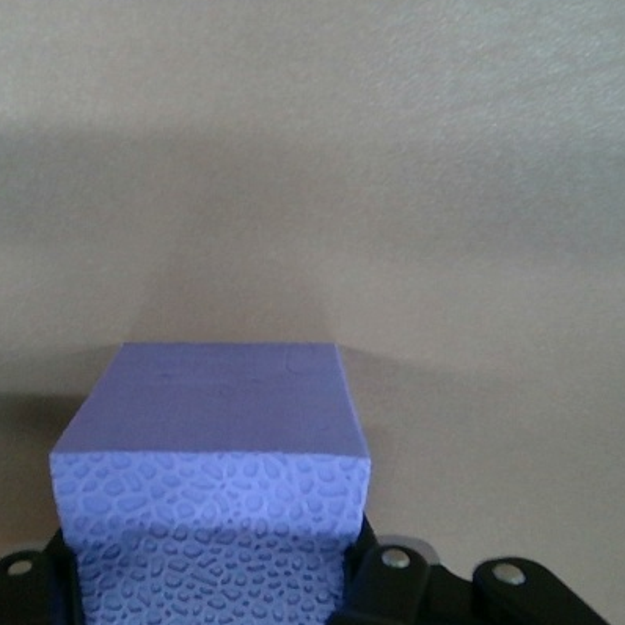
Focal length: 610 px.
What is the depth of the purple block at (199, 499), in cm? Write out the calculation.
Physical size ≈ 6.0 cm
Edge pixels: (57, 499), (365, 499)
Apparent size = 365 − 57 = 308 px
Distance = focal length × physical size / apparent size = 610 × 6.0 / 308 = 11.9 cm
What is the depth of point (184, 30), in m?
0.148
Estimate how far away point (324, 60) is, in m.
0.149
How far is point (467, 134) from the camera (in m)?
0.152
